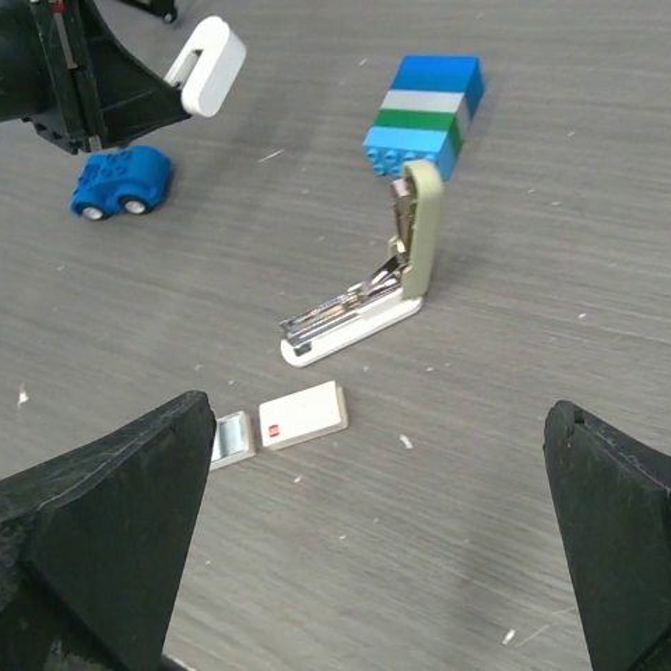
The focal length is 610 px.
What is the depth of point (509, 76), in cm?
48.9
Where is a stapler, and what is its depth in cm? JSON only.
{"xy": [386, 299], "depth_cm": 40.1}
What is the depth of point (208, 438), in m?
0.144
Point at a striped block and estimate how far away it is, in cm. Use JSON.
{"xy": [435, 94], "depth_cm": 46.0}
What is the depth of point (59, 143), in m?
0.370
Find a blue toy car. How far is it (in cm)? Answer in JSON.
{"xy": [123, 185], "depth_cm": 52.6}
